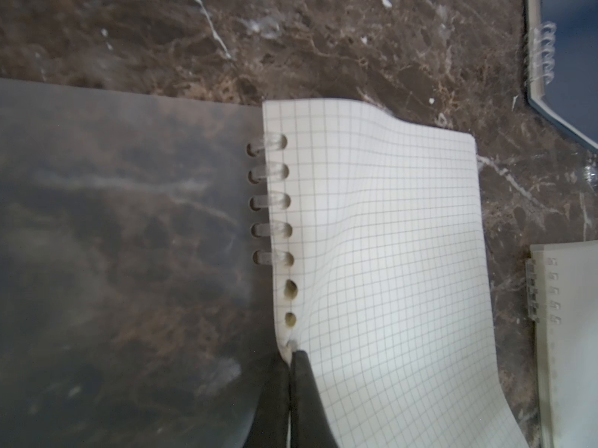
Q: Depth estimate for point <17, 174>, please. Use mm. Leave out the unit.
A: 66
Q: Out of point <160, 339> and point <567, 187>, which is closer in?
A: point <160, 339>
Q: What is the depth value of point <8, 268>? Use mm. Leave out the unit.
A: 65
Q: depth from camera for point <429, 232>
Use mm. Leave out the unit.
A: 140
